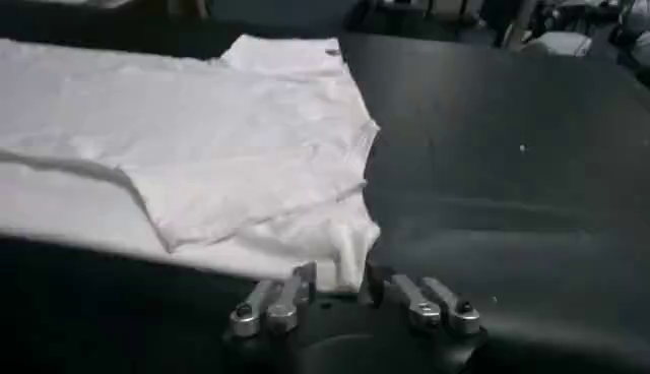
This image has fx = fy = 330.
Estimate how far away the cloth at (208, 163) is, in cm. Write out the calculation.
Actual size ≈ 34.1 cm
Opposite edges: (18, 163), (364, 163)
Size in the image = 364 − 18 = 346 px
Depth = focal length × actual size ÷ size in the image = 330 × 34.1 ÷ 346 = 32.5 cm
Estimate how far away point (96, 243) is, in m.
0.262
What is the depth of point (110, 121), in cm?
37.9
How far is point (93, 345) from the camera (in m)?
0.212
